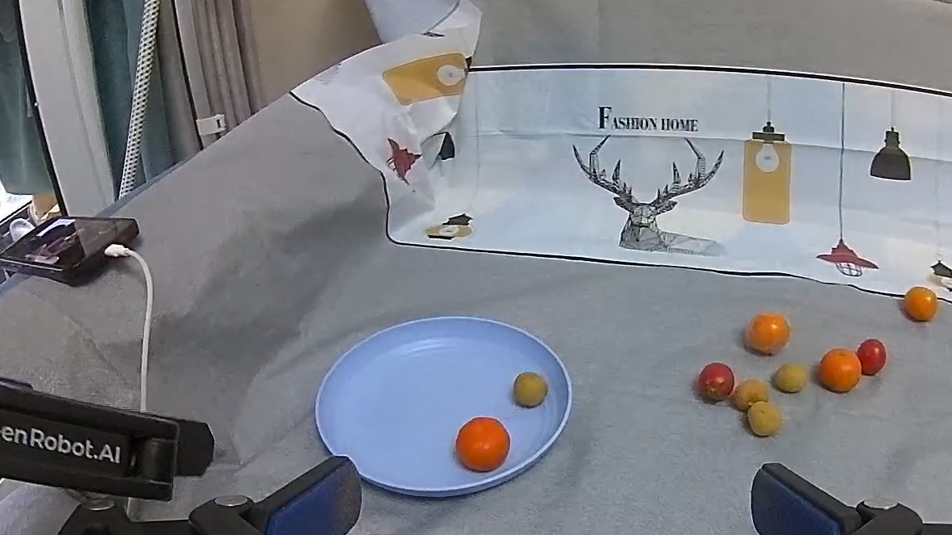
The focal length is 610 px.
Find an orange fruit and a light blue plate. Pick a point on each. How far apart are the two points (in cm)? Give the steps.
Orange fruit: at (483, 444), depth ≈ 40.4 cm
Light blue plate: at (394, 381), depth ≈ 48.1 cm
Gap across the image ≈ 9.0 cm
Depth gap = 48.1 − 40.4 = 7.7 cm
Total distance = √(gap across the image² + depth gap²) = √(9.0² + 7.7²) = 11.8 cm
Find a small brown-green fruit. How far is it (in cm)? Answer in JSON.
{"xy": [531, 387], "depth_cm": 45.8}
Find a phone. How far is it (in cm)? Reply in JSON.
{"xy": [70, 239], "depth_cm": 35.6}
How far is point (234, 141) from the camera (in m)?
0.521
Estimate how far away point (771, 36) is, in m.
0.648
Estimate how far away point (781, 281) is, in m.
0.618
